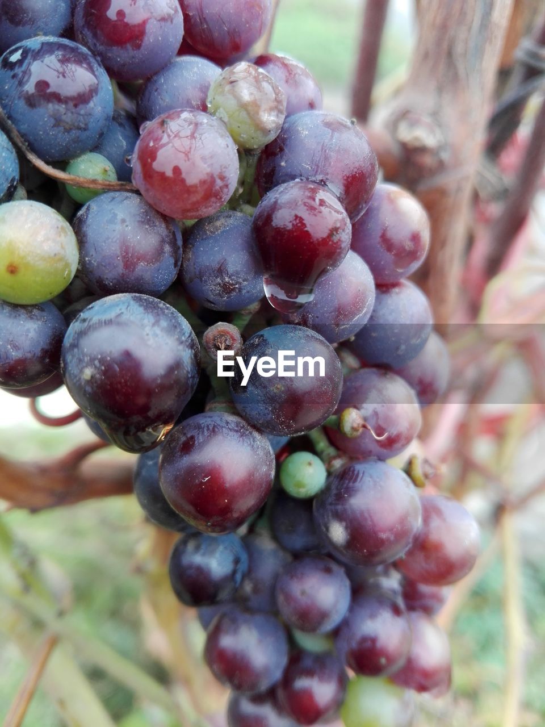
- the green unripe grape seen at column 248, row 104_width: 1.1 cm
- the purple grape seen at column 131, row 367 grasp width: 1.6 cm
